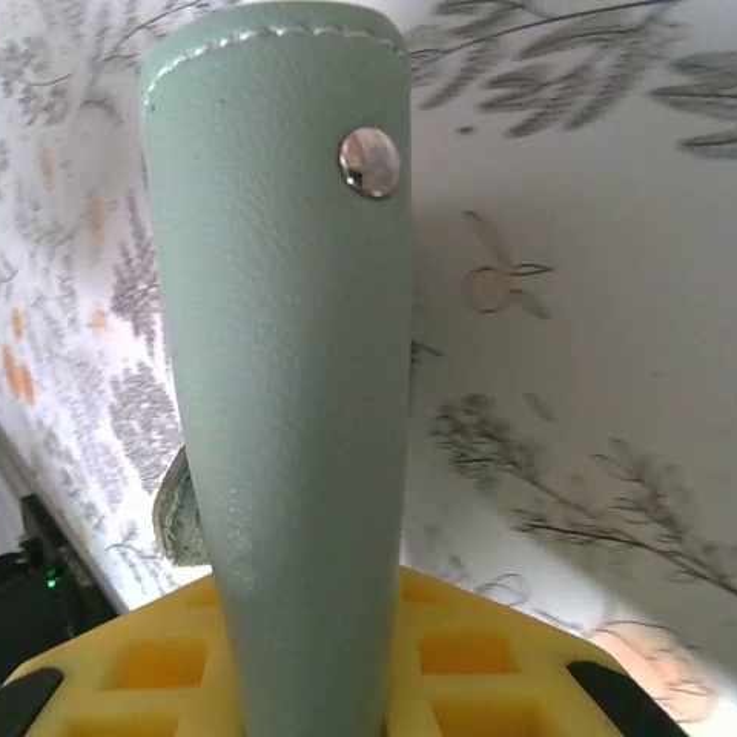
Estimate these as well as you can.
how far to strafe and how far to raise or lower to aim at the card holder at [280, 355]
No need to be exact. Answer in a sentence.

Lining up the fingers on the card holder at [280, 355] means moving them 0 centimetres to the left and 5 centimetres up.

